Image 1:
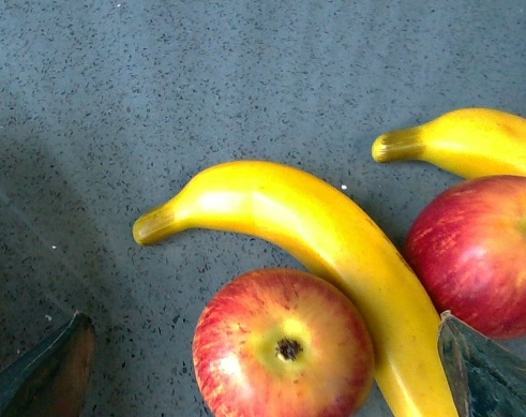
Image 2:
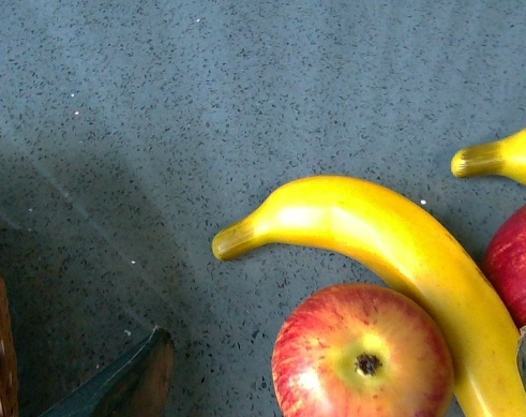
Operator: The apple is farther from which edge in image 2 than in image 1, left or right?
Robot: left
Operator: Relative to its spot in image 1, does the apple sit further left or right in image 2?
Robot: right
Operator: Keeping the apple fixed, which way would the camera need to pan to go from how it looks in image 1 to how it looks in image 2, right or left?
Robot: left
